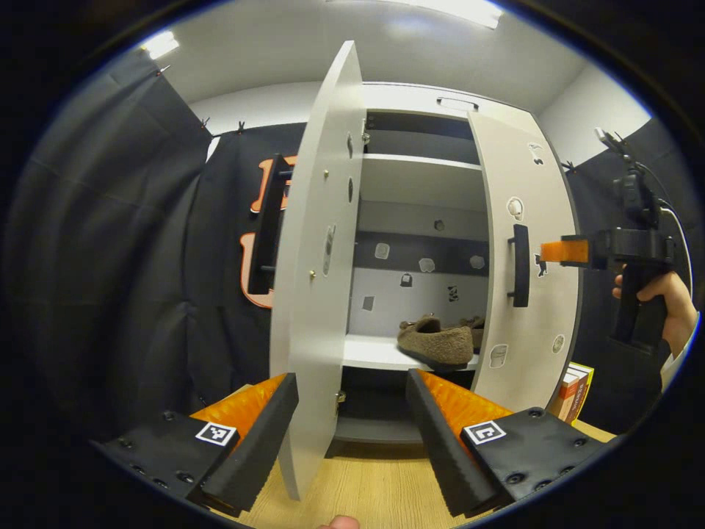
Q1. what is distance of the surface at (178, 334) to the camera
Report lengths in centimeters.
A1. I'd estimate 72.0 centimeters.

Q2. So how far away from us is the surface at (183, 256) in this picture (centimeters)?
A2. Close to 76.2 centimeters.

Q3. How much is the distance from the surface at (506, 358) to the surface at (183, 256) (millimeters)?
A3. 1062 millimeters

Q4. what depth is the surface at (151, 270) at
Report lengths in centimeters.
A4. 62.4 centimeters from the camera.

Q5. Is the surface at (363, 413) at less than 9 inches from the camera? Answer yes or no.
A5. No.

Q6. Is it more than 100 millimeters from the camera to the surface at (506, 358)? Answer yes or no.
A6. Yes.

